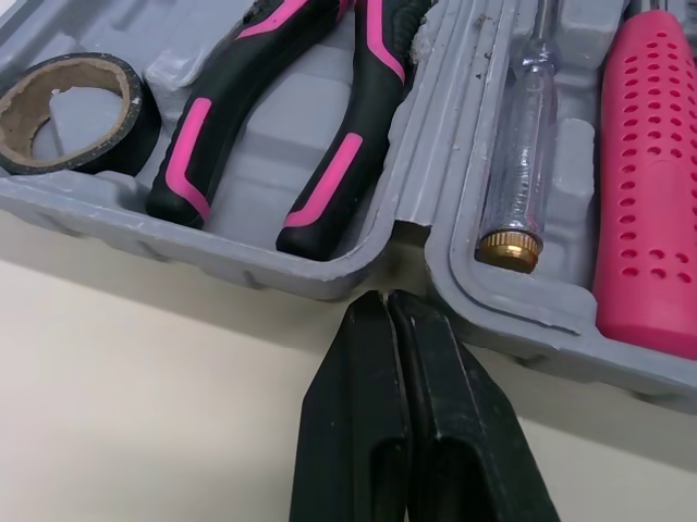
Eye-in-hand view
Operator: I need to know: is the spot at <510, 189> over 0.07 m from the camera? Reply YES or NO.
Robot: YES
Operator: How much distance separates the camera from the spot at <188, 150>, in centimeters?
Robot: 9.8 cm
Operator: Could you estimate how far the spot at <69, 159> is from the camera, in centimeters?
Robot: 10.3 cm
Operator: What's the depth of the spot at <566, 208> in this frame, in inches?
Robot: 4.0 in
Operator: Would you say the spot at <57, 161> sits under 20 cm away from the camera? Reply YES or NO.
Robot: YES
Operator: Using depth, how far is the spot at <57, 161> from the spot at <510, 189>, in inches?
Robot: 4.3 in
